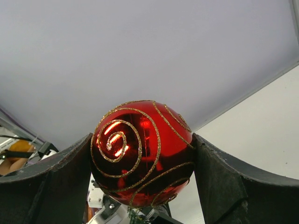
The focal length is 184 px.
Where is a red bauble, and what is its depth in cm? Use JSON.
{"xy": [142, 151], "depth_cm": 10.6}
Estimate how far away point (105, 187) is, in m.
0.11
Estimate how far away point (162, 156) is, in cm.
10.6
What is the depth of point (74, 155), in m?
0.10
